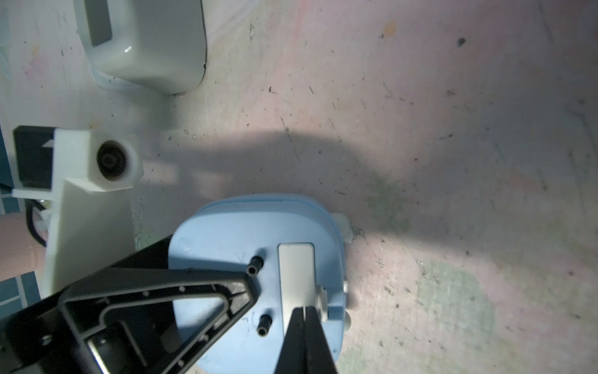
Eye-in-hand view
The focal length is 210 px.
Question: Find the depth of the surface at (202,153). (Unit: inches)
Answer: 6.8 inches

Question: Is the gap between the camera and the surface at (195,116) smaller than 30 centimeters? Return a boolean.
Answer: True

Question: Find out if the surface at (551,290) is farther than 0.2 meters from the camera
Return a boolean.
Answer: False

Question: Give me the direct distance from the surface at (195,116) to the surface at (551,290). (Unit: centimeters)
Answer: 23.3 centimeters

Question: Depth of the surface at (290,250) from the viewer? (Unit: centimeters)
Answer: 9.9 centimeters

